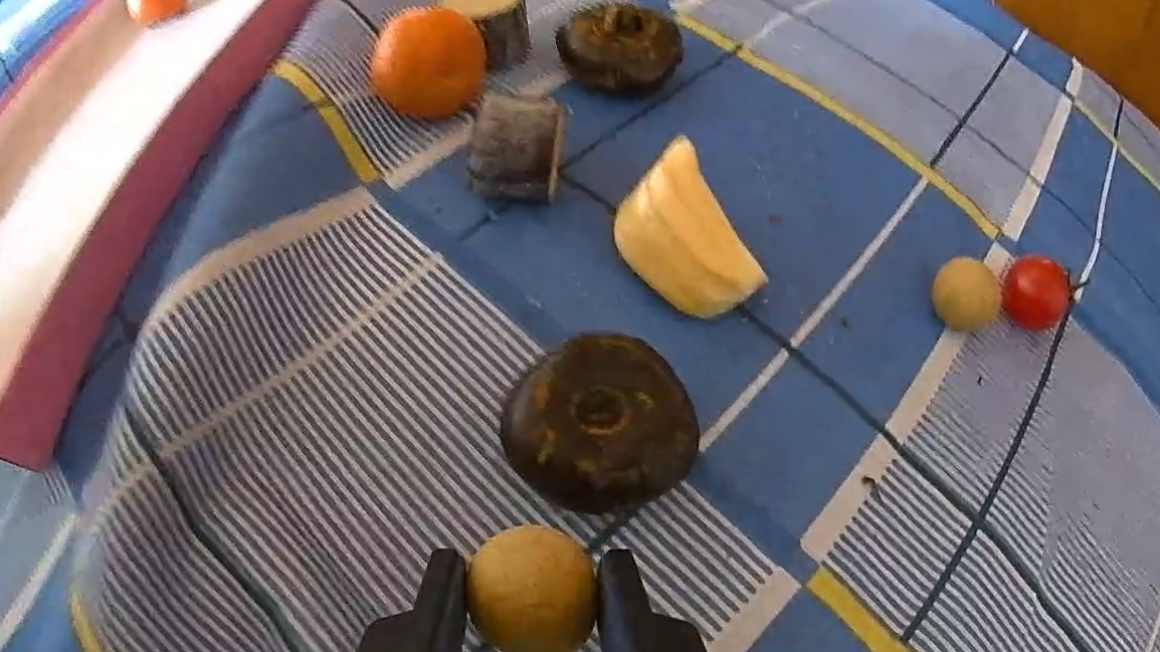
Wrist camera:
Plotting raw top-origin pixel (x, y) centers on a standard y-up chart, which point sits nearer the chart's bottom, the dark brown round fruit near (x=601, y=428) or the small yellow fruit near (x=529, y=587)? Answer in JSON.

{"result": "the dark brown round fruit"}

From the middle of the image, which direction, right or left, should a sideways sweep go so that it reaches the border having never met the red cherry tomato near (x=1036, y=292)? Answer in JSON.

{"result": "left"}

If you cropped rows off the top of the photo one at a time, which of the small yellow fruit near (x=529, y=587) or the dark brown round fruit near (x=601, y=428) would disappear first? Answer in JSON.

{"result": "the dark brown round fruit"}

If the red cherry tomato near (x=1036, y=292) were nudged slightly rightward in the image, would it get farther sideways from the dark brown round fruit near (x=601, y=428)? Answer in JSON.

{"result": "yes"}

